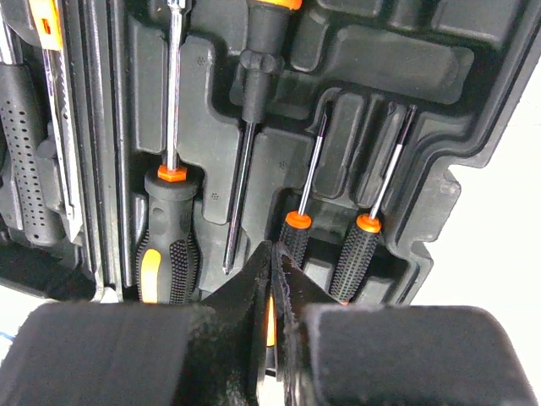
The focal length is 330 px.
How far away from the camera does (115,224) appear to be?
16.5cm

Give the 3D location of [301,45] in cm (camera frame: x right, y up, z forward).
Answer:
(1.0, 6.0, 12.2)

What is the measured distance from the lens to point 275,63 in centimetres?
11.9

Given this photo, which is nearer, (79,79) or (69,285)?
(79,79)

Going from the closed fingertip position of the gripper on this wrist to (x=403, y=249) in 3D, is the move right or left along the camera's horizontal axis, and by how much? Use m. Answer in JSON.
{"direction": "right", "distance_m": 0.053}

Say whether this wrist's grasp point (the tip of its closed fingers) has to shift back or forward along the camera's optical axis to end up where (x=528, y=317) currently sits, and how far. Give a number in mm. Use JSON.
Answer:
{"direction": "forward", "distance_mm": 21}

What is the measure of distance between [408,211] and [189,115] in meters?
0.095

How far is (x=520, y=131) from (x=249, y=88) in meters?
0.111

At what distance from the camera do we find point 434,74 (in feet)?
0.407

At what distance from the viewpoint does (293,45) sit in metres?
0.122

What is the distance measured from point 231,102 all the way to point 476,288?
0.153 meters

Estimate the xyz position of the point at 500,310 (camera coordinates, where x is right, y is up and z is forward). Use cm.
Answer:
(11.9, -5.5, 17.2)

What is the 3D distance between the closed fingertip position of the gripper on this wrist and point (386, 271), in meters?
0.055

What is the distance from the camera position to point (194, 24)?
0.126m

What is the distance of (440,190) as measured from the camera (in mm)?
118

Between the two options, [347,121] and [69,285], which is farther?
[69,285]

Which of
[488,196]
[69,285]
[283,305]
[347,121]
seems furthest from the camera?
[69,285]

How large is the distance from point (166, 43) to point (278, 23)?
45mm

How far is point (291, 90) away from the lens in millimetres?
137

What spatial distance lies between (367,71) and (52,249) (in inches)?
8.83

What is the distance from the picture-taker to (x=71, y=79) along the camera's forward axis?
13.5 centimetres

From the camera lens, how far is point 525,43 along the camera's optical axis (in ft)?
0.315

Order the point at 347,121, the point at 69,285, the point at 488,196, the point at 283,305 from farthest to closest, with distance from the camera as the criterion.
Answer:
1. the point at 69,285
2. the point at 488,196
3. the point at 347,121
4. the point at 283,305

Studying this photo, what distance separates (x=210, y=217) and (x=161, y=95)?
0.190 ft

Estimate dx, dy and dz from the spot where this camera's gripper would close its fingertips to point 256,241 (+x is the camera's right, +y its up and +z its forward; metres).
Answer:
(-0.007, 0.002, 0.007)

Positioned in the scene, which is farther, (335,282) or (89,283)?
(89,283)

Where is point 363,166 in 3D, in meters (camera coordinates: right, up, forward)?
(0.036, 0.016, 0.131)
